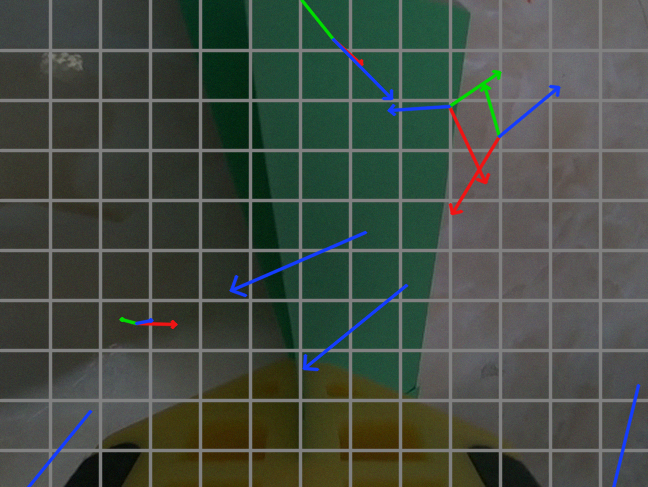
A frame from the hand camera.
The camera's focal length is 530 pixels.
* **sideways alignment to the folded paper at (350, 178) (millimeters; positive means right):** 10
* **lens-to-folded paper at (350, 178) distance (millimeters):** 120
